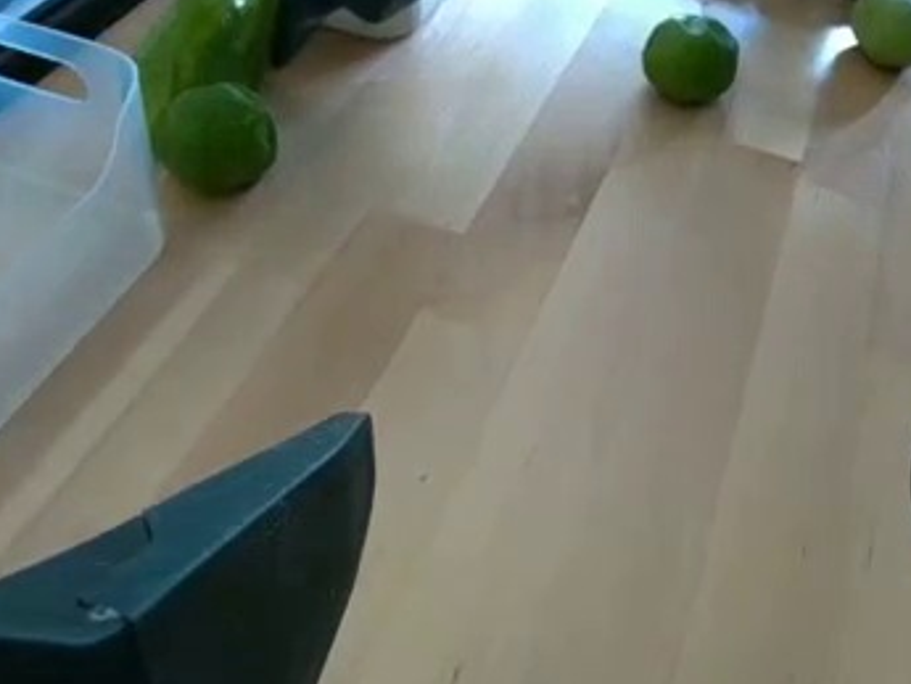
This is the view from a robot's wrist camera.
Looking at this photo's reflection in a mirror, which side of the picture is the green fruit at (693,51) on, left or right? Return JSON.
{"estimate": "left"}

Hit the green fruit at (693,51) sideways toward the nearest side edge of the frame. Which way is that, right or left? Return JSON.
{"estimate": "right"}

